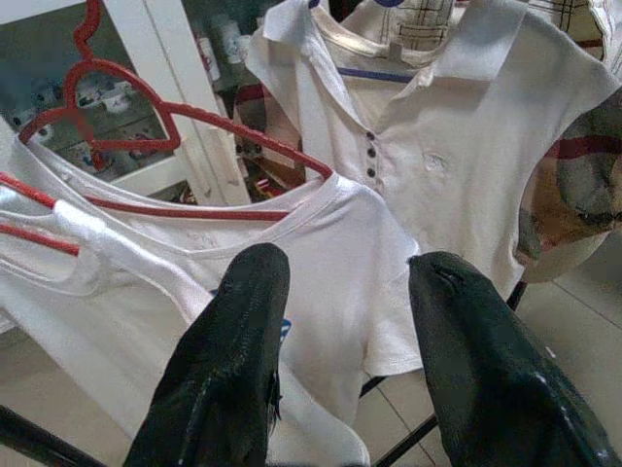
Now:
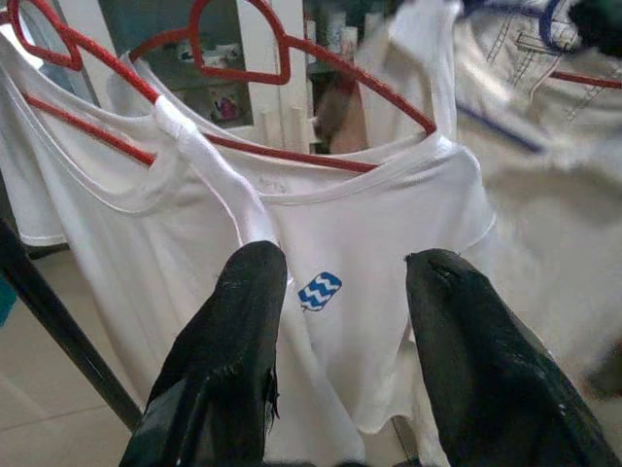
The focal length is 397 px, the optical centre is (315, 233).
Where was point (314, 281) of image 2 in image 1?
hidden
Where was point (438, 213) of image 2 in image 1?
[358, 244]
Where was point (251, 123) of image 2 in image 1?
[172, 153]
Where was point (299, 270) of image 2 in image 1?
hidden
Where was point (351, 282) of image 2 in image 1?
[298, 318]
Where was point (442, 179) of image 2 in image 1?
[352, 215]
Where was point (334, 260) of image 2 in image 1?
hidden
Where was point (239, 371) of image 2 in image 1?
on the gripper
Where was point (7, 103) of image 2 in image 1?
out of view
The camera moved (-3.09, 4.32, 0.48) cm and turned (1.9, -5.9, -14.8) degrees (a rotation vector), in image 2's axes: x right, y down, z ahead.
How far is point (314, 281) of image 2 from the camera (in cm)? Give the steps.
Match in image 1: hidden, so can't triangulate
Depth by eye ~ 37.3 cm
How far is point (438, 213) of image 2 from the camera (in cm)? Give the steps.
Match in image 1: (358, 244)
Lens distortion: small
Corrected for the turn = (358, 244) rotated by (-1.9, 5.9, 14.8) degrees = (394, 273)
Disparity in y = 273 - 213 = 60 px
Pixels from centre = 273 - 233 = 40 px
Depth = (focal length * move down - pixels from centre * move ahead) / disparity = (397 * 4.32 - 40 * 0.48) / 60 = (1715.04 - 19.2) / 60 = 1695.84 / 60 = 28.3 cm
